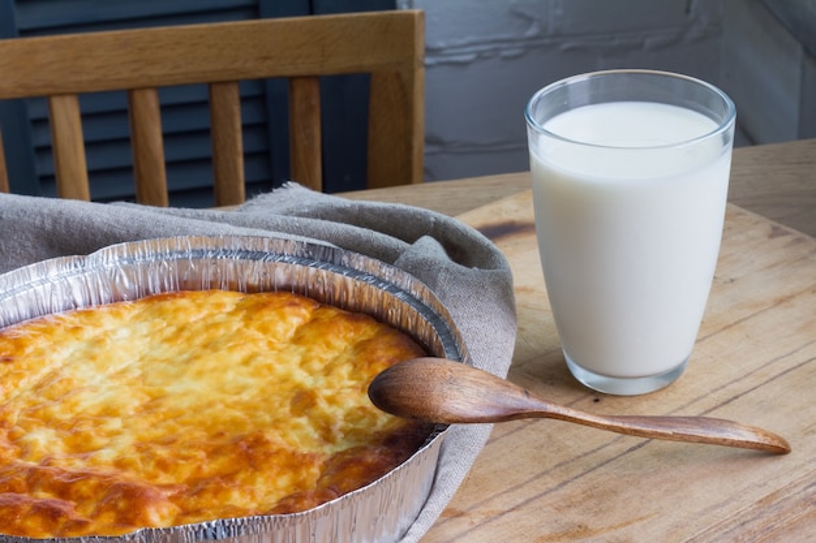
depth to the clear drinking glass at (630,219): 0.685 metres
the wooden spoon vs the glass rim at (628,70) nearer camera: the wooden spoon
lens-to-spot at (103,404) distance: 0.673 metres
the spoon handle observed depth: 0.671 metres
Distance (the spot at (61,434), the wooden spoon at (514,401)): 0.174 metres
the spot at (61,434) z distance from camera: 0.654 metres
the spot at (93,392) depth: 0.680 metres
